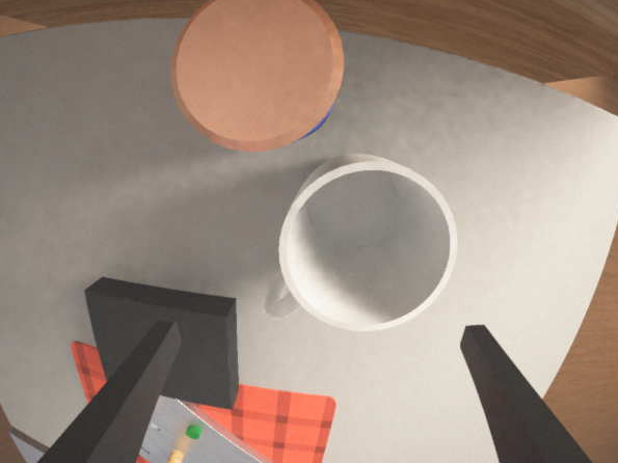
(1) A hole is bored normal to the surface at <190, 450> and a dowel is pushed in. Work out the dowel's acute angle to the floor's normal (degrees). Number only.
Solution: 0
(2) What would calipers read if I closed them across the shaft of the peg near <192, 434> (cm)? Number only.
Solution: 1.5
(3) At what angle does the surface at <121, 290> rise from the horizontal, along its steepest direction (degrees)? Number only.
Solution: 90
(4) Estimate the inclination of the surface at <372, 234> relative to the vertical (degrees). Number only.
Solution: 90
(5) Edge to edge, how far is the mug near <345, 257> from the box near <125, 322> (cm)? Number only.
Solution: 4.7
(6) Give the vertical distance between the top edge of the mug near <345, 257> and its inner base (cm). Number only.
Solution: 9.5
